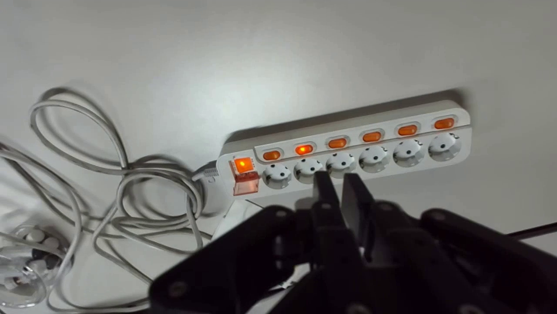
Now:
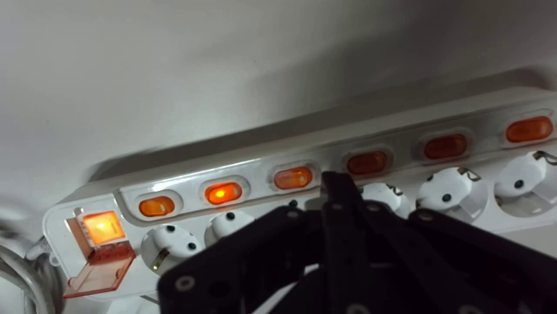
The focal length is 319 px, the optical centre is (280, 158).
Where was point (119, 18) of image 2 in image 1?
[253, 64]
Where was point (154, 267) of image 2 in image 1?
[266, 183]
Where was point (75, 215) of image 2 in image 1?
[232, 159]
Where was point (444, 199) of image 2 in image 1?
[407, 152]
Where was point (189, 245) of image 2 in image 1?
[281, 173]
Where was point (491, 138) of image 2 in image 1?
[428, 126]
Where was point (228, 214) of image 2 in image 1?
[302, 160]
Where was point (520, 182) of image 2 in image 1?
[443, 145]
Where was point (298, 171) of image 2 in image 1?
[340, 140]
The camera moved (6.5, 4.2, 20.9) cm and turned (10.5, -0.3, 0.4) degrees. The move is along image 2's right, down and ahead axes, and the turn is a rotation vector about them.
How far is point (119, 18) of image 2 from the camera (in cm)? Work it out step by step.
In image 1: (253, 64)
Lens distortion: small
Without the rotation = (253, 64) rotated by (-10.5, 0.3, -0.4) degrees = (255, 125)
Shift in x = 255 - 119 = 136 px
Pixels from centre = 255 - 280 = -25 px
Depth = (focal length * move right - pixels from centre * move ahead) / shift = (319 * 6.5 - (-25) * 20.9) / 136 = (2073.5 - (-522.5)) / 136 = 2596 / 136 = 19.1 cm
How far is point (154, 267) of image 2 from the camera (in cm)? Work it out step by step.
In image 1: (266, 183)
Lens distortion: small
Without the rotation = (266, 183) rotated by (-10.5, 0.3, -0.4) degrees = (268, 243)
Shift in x = 268 - 154 = 114 px
Pixels from centre = 268 - 280 = -12 px
Depth = (focal length * move right - pixels from centre * move ahead) / shift = (319 * 6.5 - (-12) * 20.9) / 114 = (2073.5 - (-250.8)) / 114 = 2324.3 / 114 = 20.4 cm
